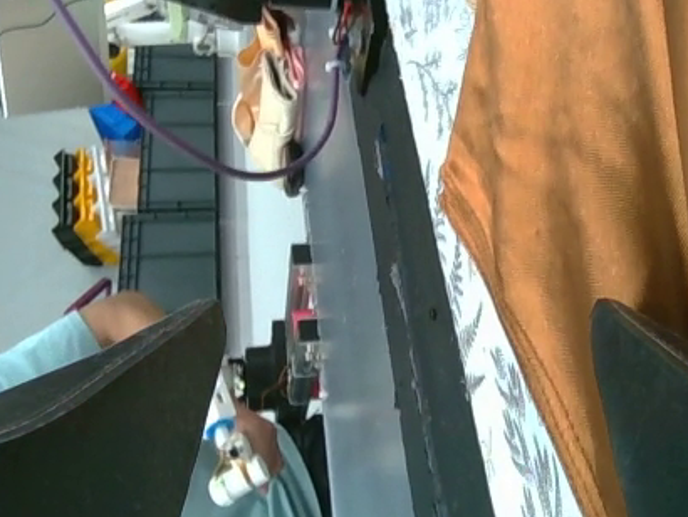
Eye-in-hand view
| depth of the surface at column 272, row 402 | 1.096 meters |
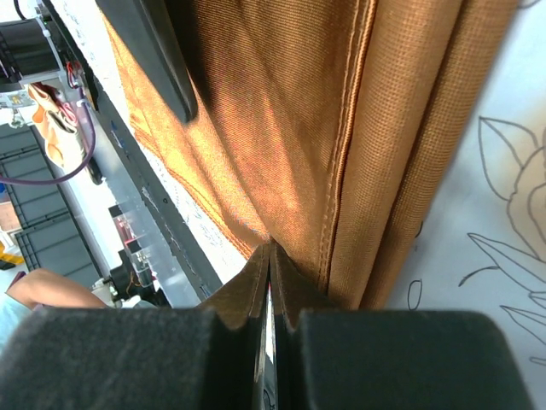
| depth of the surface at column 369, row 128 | 0.068 meters |
